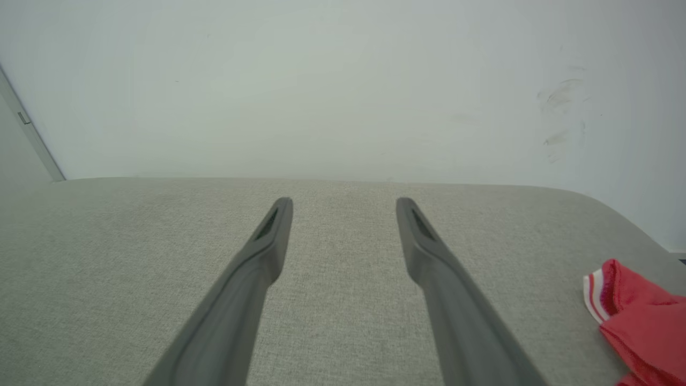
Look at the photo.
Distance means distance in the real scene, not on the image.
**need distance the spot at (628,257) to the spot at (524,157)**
0.356m.

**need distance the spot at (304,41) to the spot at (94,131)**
0.669m.

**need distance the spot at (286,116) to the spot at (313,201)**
0.303m.

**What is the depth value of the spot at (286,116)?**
0.616m.

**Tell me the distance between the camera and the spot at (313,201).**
0.396m.

